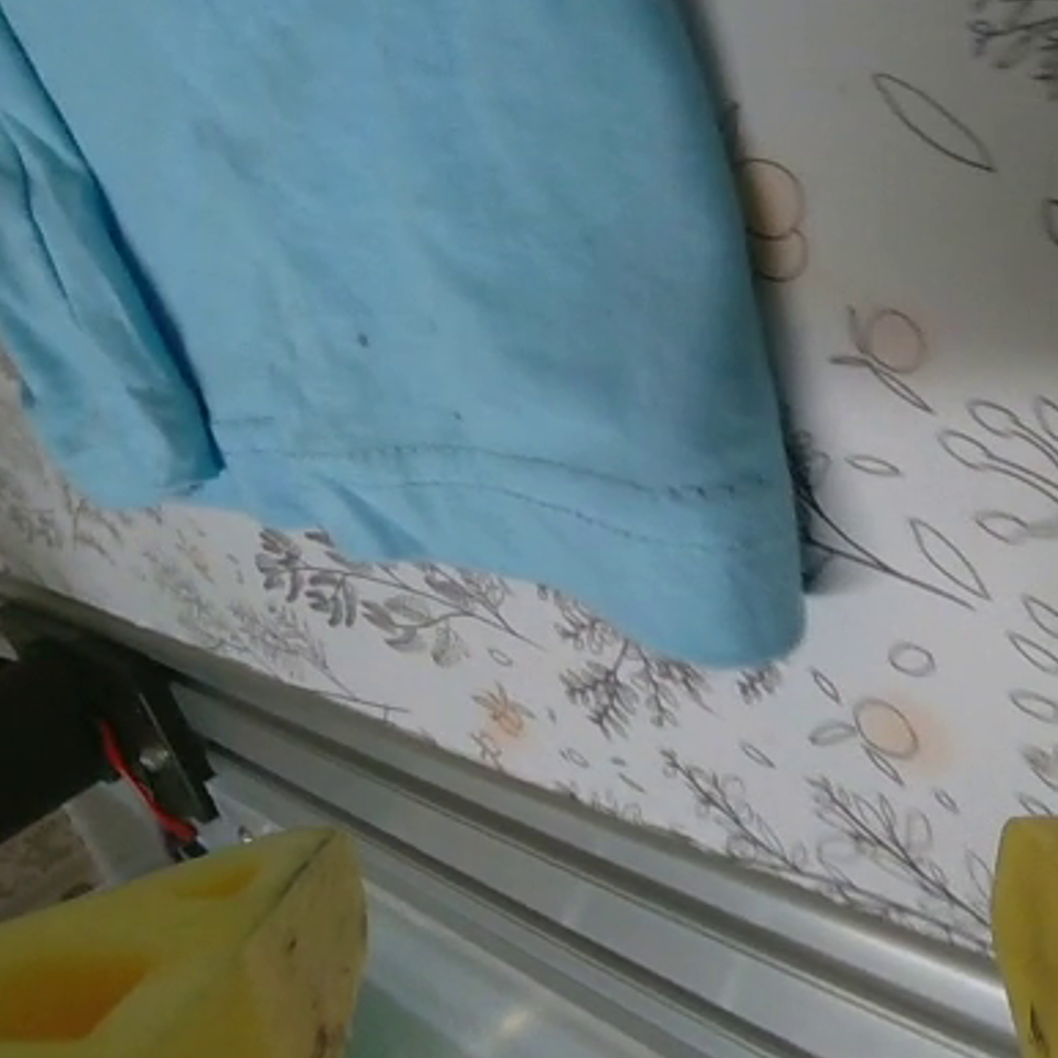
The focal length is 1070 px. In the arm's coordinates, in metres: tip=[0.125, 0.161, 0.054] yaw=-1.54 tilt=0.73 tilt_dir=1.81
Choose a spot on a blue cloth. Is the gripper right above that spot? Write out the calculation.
Blue cloth: at (302, 113)
Where the gripper would land: (940, 603)
Gap right in the picture ≈ -0.107 m
Gap up in the picture ≈ 0.039 m
Picture right, in the arm's axes = (cos(yaw), sin(yaw)) = (cos(-1.54), sin(-1.54)) = (0.031, -1.000)
Picture up, in the arm's axes = (-sin(yaw), cos(yaw)) = (1.000, 0.031)
Move = gap right × picture right + gap up × picture up = -0.107 × (0.031, -1.000) + 0.039 × (1.000, 0.031) = (0.036, 0.108) m
Target = tip + move = (0.125, 0.161) + (0.036, 0.108) = (0.161, 0.269) m
Distance to move = √(0.036² + 0.108²) = 0.114 m
Lined up (within 0.02 m)? 0.114 ≥ 0.02, so no
